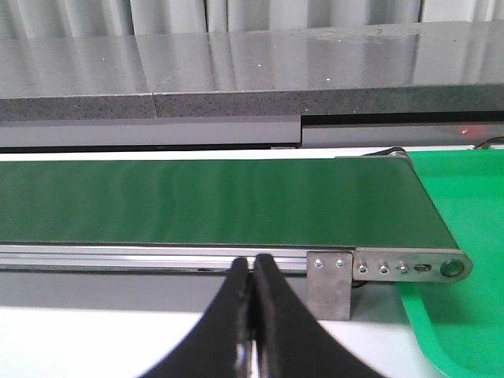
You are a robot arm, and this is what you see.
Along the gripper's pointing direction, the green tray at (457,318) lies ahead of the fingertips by 14.4 cm.
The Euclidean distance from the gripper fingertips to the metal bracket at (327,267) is 18.1 cm.
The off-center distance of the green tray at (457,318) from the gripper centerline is 15.9 cm to the right.
